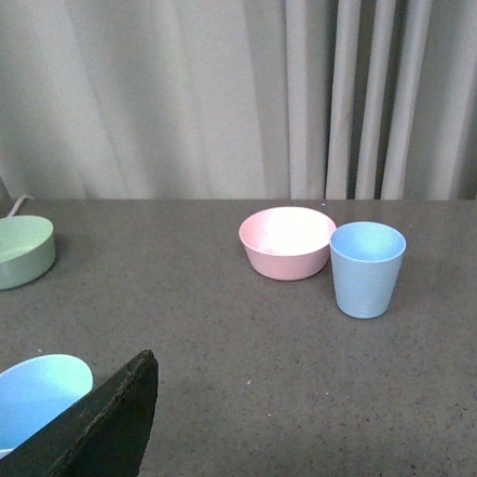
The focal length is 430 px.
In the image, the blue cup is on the right.
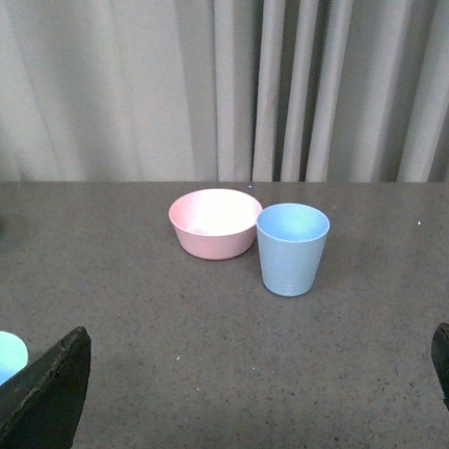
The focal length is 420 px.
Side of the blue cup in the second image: right.
